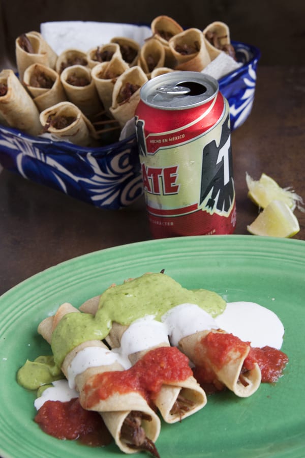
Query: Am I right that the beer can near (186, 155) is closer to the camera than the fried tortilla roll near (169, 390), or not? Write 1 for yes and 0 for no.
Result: 0
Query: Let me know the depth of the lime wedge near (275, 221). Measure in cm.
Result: Roughly 67 centimeters.
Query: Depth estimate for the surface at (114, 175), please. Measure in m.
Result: Roughly 0.68 meters.
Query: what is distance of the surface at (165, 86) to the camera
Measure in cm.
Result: Roughly 63 centimeters.
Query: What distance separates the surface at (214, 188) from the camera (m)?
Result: Roughly 0.63 meters.
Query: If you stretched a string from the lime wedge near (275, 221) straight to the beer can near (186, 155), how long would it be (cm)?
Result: Roughly 10 centimeters.
